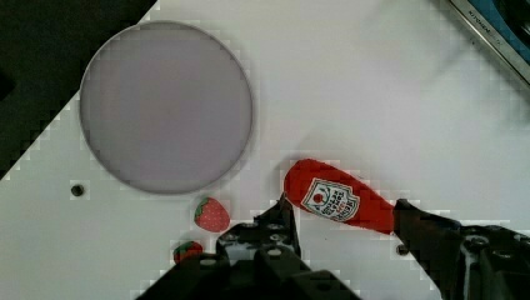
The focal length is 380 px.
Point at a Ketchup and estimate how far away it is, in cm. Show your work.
Position in the image: (338, 198)
Endpoints: (333, 220), (349, 175)
Apparent size = sqrt((349 - 333)**2 + (220 - 175)**2) = 48 px
Actual size ~ 6.5 cm
Depth = focal length * actual size / apparent size = 380 * 6.5 / 48 = 51.5 cm
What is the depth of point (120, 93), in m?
0.516
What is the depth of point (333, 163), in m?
0.534
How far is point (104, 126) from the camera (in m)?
0.520
